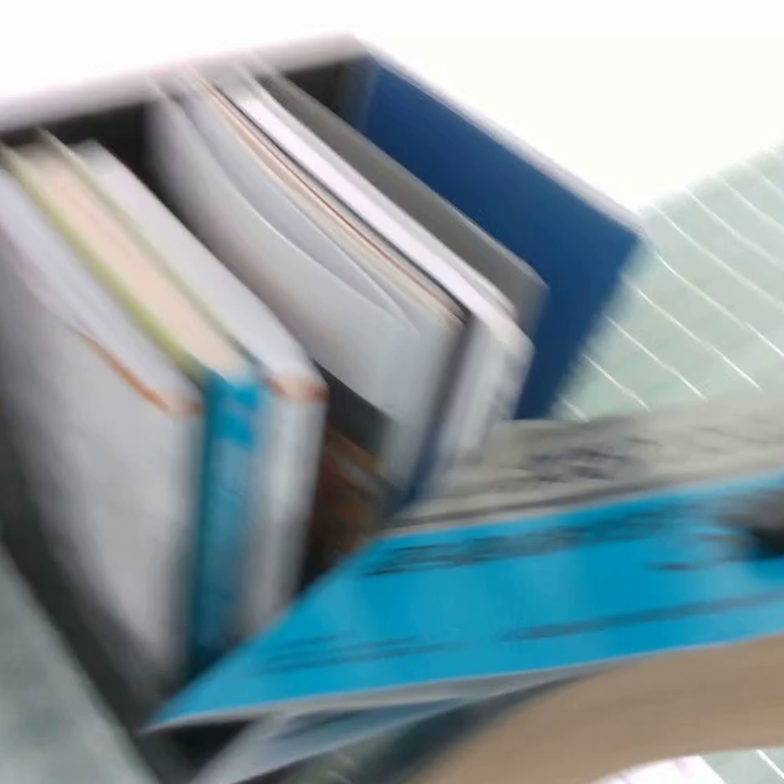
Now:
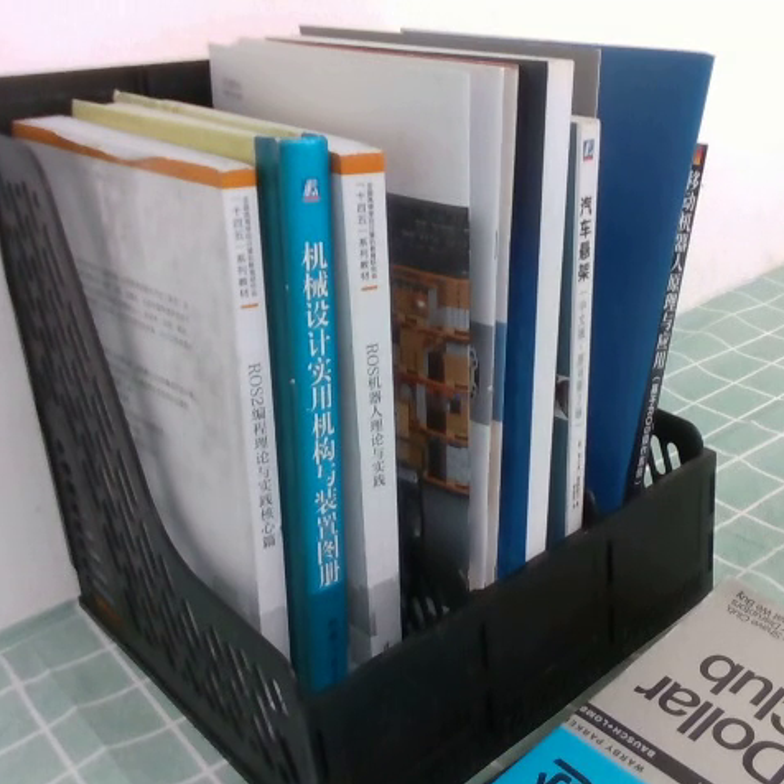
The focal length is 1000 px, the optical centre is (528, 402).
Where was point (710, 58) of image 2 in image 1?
[640, 231]
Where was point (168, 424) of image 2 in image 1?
[96, 503]
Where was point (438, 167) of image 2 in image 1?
[366, 371]
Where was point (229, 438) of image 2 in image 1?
[153, 558]
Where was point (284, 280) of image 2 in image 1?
[213, 471]
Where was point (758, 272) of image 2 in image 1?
[683, 183]
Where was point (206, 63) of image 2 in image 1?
[143, 90]
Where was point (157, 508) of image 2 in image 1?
[80, 538]
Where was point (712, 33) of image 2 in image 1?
out of view
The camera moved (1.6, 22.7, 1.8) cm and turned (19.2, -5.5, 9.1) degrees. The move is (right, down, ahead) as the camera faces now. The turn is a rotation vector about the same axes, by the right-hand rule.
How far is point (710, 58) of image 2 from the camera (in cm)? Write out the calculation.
In image 1: (640, 231)
Lens distortion: small
Corrected for the turn = (640, 231) rotated by (-19.2, 5.5, -9.1) degrees = (736, 544)
Parallax in y = 544 − 58 = 486 px
Pixels from centre = 544 − 402 = 142 px
Depth = (focal length × move down − pixels from centre × move ahead) / parallax = (1000 × 22.7 − 142 × 1.8) / 486 = (22700 − 255.6) / 486 = 22444.4 / 486 = 46.2 cm
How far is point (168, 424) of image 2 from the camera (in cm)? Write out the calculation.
In image 1: (96, 503)
Lens distortion: small
Corrected for the turn = (96, 503) rotated by (-19.2, 5.5, -9.1) degrees = (217, 923)
Parallax in y = 923 − 424 = 499 px
Pixels from centre = 923 − 402 = 521 px
Depth = (focal length × move down − pixels from centre × move ahead) / parallax = (1000 × 22.7 − 521 × 1.8) / 499 = (22700 − 937.8) / 499 = 21762.2 / 499 = 43.6 cm
